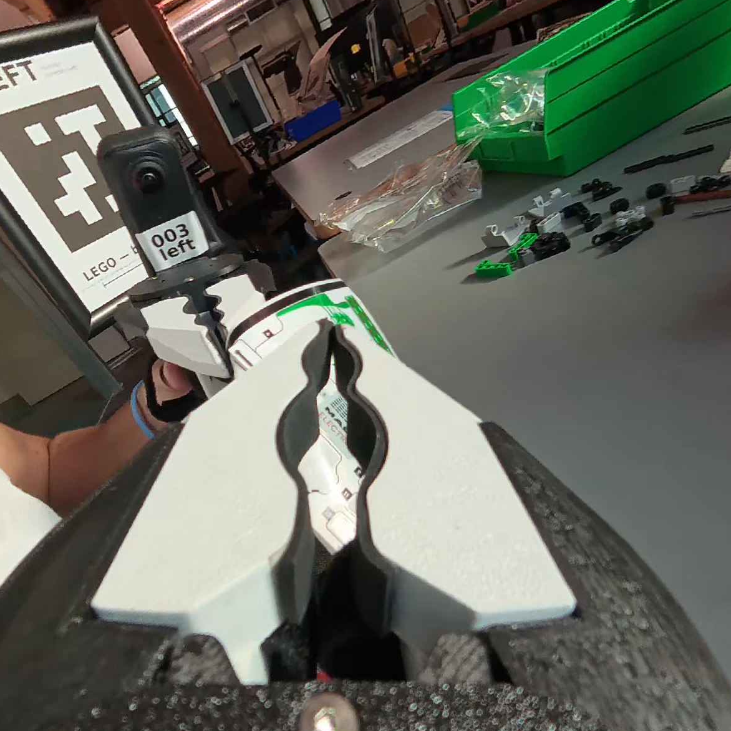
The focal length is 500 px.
<question>depth of the spot at pixel x=524, y=436
(in inches) No need to be exact. Leave out the unit.</question>
<answer>10</answer>
<question>What depth does the camera see the spot at pixel x=53, y=32 at? (in inches) No need to be exact. Leave out the unit.</question>
<answer>22</answer>
<question>Which one is less deep in the scene, the spot at pixel x=209, y=256 or the spot at pixel x=16, y=280?</question>
<answer>spot at pixel x=209, y=256</answer>
<question>Please compare the spot at pixel x=14, y=447 and the spot at pixel x=416, y=220 and say which is nearer to the camera.</question>
<answer>spot at pixel x=14, y=447</answer>
<question>Compute the depth of the spot at pixel x=5, y=77 in camera coordinates. (in inches) No need to be exact. Leave out the unit.</question>
<answer>21</answer>
<question>What's the 3D distance the spot at pixel x=209, y=256 to the spot at pixel x=53, y=32? (in inches) No need to be exact. Leave out the unit.</question>
<answer>18</answer>
<question>How far off is the spot at pixel x=14, y=447 from the spot at pixel x=524, y=436? (in inches) No need to be exact. Leave out the unit.</question>
<answer>16</answer>
